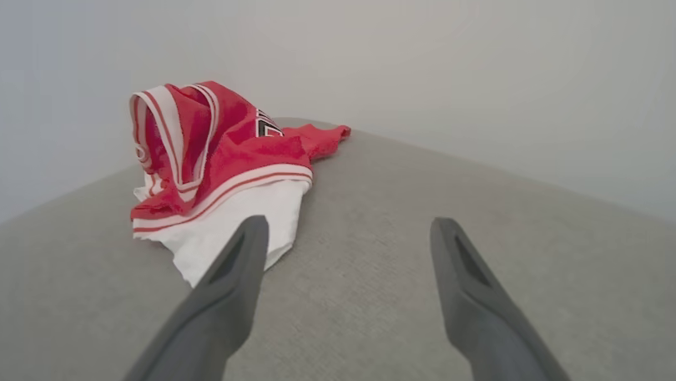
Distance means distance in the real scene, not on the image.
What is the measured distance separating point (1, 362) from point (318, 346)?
0.210 meters

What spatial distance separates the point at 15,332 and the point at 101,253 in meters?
0.077

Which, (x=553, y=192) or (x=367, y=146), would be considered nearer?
(x=553, y=192)

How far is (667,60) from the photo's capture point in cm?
39.1

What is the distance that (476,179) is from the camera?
1.252 ft

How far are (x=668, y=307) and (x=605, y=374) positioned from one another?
7.2 centimetres

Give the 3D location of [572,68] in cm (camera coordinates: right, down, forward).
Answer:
(26.4, -13.6, 45.1)

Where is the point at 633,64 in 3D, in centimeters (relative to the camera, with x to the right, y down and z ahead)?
(30.7, -13.0, 41.2)

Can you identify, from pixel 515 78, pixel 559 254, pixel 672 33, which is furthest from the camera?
pixel 515 78

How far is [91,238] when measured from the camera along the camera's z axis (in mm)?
363

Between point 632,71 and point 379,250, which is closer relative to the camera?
point 379,250

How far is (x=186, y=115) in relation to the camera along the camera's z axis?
1.150 ft

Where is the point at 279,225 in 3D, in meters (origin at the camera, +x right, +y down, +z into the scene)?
(-0.043, 0.026, 0.312)

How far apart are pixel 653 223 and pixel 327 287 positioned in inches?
10.14

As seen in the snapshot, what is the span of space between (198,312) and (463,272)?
54mm

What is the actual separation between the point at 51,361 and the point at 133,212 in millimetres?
114

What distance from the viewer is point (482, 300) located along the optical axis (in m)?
0.082

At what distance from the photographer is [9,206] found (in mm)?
884

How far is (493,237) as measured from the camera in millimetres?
305

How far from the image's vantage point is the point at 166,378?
0.069m

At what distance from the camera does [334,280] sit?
0.281 m

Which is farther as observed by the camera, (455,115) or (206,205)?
(455,115)

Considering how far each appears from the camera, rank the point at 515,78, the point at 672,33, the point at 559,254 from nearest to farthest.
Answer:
1. the point at 559,254
2. the point at 672,33
3. the point at 515,78
